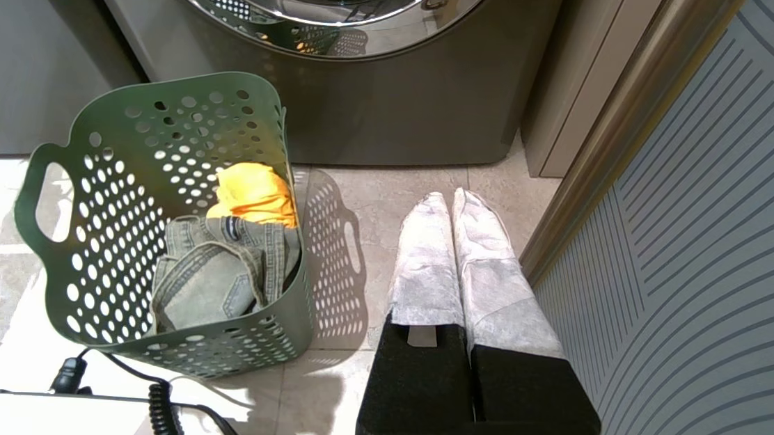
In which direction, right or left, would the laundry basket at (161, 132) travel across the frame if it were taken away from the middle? left
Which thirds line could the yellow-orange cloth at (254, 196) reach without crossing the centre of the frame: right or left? left
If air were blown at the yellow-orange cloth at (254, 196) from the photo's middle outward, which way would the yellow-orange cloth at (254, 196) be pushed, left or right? left
